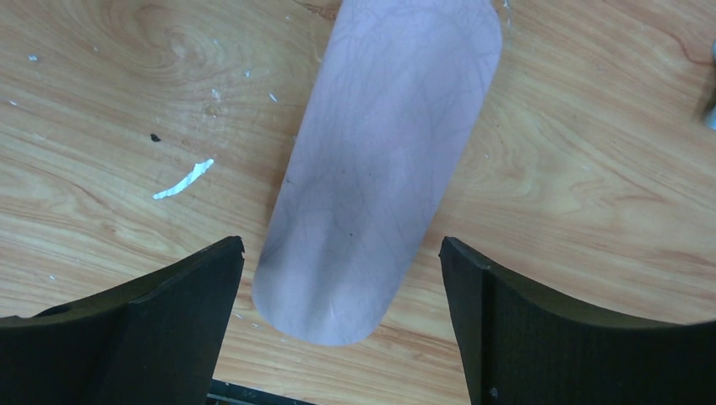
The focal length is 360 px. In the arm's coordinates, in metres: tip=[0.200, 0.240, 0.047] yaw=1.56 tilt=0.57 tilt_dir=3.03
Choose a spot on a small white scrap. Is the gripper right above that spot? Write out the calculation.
Small white scrap: pixel (202, 166)
Going straight down, the gripper lands at: (340, 248)
Offset right in the picture ≈ -0.061 m
Offset up in the picture ≈ 0.029 m
Picture right, in the arm's axes = (cos(yaw), sin(yaw)) = (cos(1.56), sin(1.56)) = (0.011, 1.000)
Picture up, in the arm's axes = (-sin(yaw), cos(yaw)) = (-1.000, 0.011)
Move = offset right · picture right + offset up · picture up = -0.061 · (0.011, 1.000) + 0.029 · (-1.000, 0.011) = (-0.030, -0.061) m
Target = tip + move = (0.200, 0.240) + (-0.030, -0.061) = (0.170, 0.179) m
Distance to move = √((-0.030)² + (-0.061)²) = 0.068 m
Lined up (within 0.02 m)? 0.068 ≥ 0.02, so no
